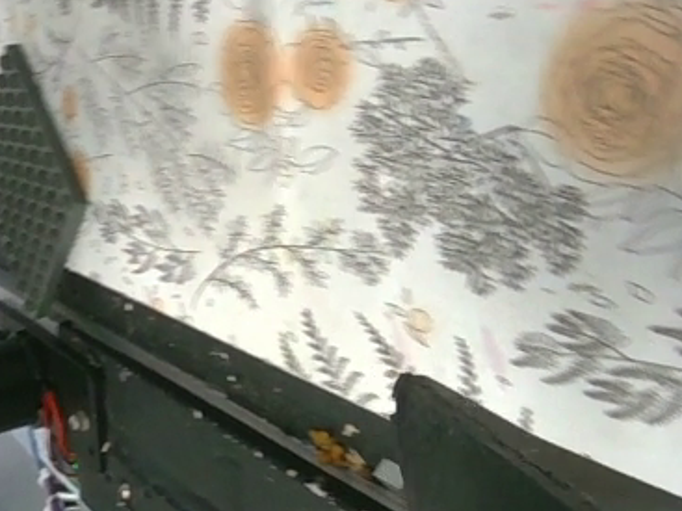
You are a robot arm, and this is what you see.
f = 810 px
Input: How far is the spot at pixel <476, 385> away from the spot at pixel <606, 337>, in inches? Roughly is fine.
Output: 2
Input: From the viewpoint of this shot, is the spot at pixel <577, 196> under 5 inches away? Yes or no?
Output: no
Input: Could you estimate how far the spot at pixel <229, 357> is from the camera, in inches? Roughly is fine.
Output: 15
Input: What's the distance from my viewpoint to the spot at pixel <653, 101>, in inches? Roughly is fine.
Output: 8
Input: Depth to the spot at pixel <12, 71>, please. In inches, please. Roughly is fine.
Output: 19
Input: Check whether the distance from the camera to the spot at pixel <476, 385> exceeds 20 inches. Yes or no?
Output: no
